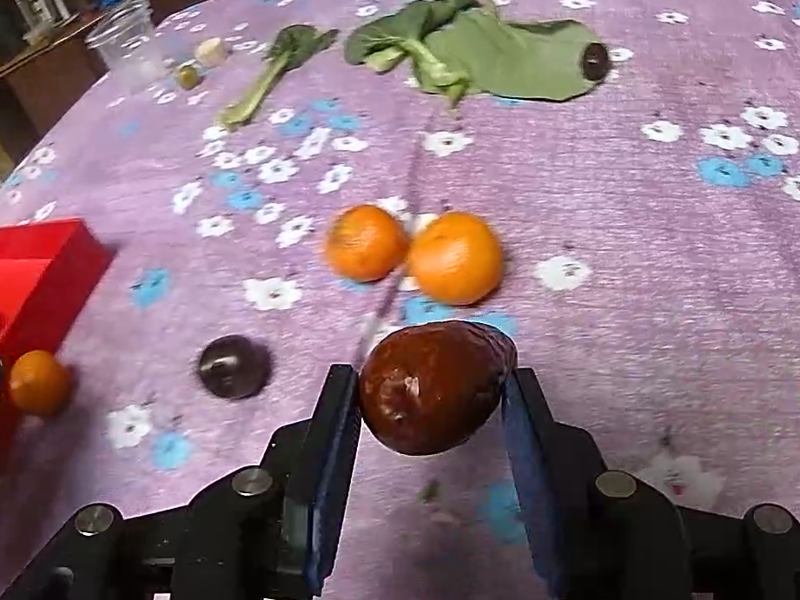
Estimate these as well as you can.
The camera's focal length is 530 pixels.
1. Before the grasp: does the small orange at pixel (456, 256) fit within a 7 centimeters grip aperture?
Yes
